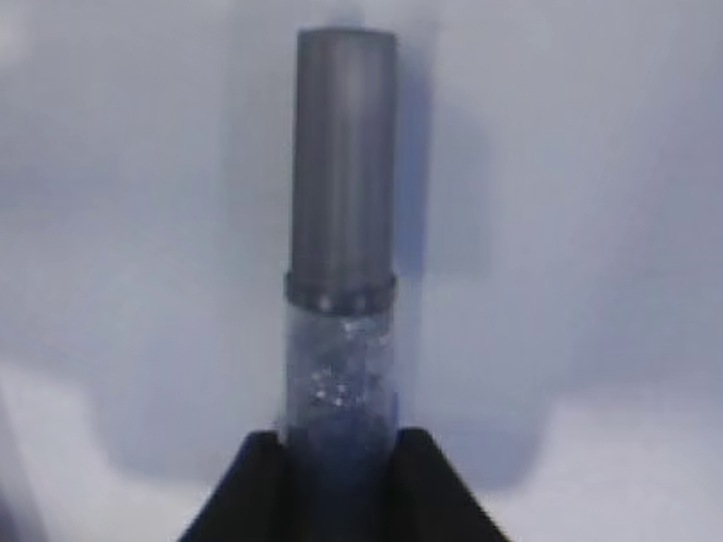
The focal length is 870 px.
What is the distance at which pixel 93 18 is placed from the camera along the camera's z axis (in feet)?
0.360

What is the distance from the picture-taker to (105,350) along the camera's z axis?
0.124 meters

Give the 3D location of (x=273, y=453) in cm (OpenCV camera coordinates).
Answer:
(-1.1, 2.3, 10.8)

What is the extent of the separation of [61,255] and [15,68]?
1.00 inches

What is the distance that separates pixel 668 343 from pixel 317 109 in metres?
0.058

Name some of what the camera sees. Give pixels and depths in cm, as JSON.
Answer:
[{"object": "grey cap", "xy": [346, 182], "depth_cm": 10.2}, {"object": "table", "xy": [123, 307], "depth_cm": 12.2}]

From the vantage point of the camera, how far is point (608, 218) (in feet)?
0.377

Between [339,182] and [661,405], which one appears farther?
[661,405]

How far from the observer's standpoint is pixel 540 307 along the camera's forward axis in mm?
119

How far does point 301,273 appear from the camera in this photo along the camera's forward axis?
10.7 cm

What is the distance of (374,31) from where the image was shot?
0.100m

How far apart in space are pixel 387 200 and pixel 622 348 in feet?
0.132

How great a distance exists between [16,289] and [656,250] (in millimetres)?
87

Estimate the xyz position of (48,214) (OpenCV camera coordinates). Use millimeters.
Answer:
(-43, -8, 118)

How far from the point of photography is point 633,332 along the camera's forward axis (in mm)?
120

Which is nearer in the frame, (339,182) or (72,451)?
(339,182)

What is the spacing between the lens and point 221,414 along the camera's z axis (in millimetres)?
126
